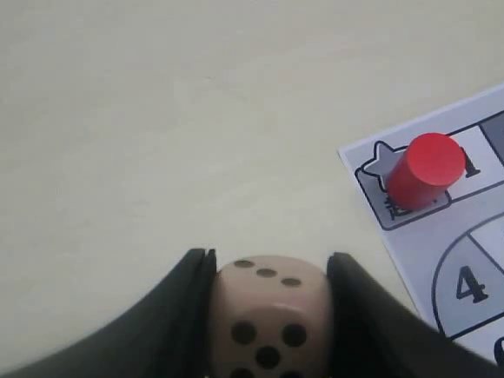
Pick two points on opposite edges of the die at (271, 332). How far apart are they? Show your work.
Actual size ≈ 2.9 cm
Opposite edges: (208, 332), (330, 332)
Size in the image = 330 - 208 = 122 px
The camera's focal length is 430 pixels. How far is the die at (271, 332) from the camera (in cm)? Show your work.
Distance = focal length × actual size / size in the image = 430 × 2.9 / 122 = 10.2 cm
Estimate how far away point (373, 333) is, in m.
0.078
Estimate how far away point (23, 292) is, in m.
0.291
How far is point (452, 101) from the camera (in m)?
0.323
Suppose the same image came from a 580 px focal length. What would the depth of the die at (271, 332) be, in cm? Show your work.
Distance = focal length × actual size / size in the image = 580 × 2.9 / 122 = 13.8 cm
